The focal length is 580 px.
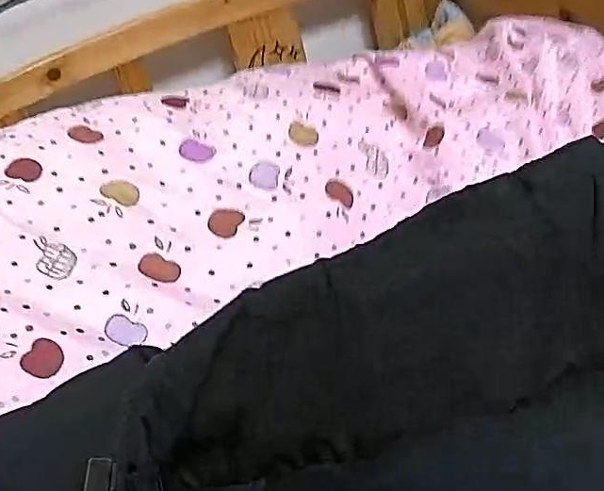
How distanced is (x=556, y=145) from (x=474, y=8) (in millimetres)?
656

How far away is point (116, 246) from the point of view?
0.826ft

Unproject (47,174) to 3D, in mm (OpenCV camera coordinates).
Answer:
(-120, -36, 260)

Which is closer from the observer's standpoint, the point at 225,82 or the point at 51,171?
the point at 51,171

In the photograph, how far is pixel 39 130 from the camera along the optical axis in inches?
10.85

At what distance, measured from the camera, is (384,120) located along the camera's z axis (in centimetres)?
32.7

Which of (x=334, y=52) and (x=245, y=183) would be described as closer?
(x=245, y=183)

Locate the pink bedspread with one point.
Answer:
(140, 230)

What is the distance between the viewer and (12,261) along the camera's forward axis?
0.233 m

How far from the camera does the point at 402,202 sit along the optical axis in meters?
0.296

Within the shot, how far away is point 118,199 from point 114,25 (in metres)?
0.657

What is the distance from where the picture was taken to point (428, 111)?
0.334 meters

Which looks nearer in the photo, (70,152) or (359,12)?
(70,152)

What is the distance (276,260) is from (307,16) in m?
0.768

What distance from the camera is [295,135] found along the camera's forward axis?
30.4 cm

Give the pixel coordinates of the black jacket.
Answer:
(564,428)

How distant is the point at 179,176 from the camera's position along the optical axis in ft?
0.907

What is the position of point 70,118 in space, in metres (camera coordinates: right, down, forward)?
(-0.118, -0.070, 0.287)

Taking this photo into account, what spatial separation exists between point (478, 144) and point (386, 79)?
0.072 m
